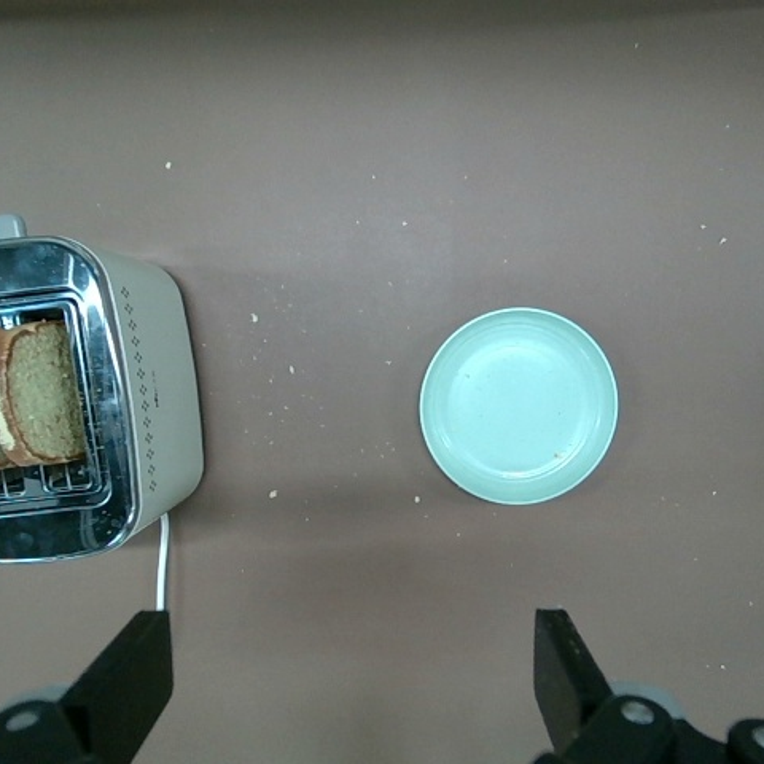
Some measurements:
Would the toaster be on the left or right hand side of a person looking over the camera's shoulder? Left.
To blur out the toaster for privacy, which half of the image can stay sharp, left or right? Right.
